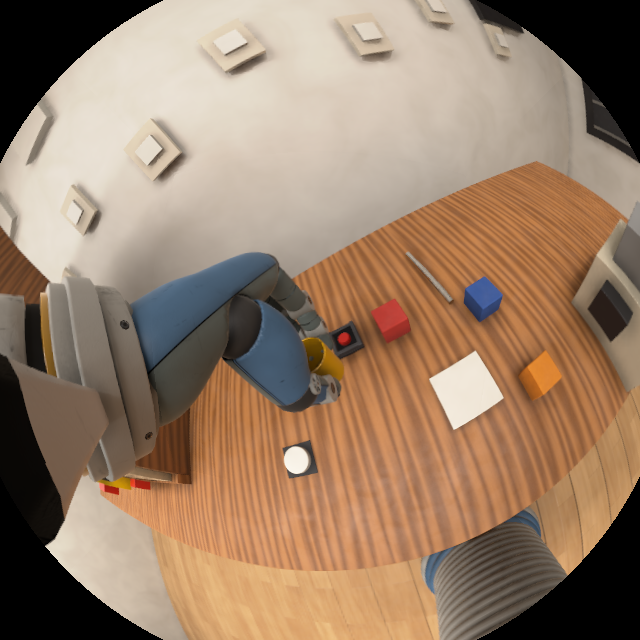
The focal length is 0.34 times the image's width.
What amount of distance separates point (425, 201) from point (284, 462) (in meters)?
1.37

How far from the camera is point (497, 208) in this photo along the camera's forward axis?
1.384ft

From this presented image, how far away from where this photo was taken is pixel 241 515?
32.1 cm

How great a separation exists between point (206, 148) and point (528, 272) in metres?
1.16

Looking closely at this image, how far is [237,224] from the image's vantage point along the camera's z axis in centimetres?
91.7

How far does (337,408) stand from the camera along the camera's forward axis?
1.254ft

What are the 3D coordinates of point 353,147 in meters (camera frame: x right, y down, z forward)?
(0.154, -0.792, 0.756)

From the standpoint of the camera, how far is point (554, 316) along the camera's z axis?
0.778 feet

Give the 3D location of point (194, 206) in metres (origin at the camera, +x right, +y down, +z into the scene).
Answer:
(-0.582, -0.527, 0.781)

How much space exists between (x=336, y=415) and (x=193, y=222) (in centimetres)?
102.0

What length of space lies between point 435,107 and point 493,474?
4.664ft

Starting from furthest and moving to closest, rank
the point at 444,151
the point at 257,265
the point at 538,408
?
the point at 444,151 → the point at 538,408 → the point at 257,265

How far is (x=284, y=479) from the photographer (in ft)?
1.12

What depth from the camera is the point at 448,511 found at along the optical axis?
0.19 metres

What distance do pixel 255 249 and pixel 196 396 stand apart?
1.08 m

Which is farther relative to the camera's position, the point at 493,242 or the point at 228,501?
the point at 493,242

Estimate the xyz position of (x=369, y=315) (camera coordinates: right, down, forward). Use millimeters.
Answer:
(108, -10, 460)

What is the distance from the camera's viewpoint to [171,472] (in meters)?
0.39

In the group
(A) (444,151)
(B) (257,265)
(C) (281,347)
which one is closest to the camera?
(C) (281,347)

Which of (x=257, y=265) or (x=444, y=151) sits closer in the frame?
(x=257, y=265)

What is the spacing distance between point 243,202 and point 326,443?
986 millimetres

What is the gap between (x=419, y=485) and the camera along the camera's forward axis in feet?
0.79

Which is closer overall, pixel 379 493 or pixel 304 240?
pixel 379 493
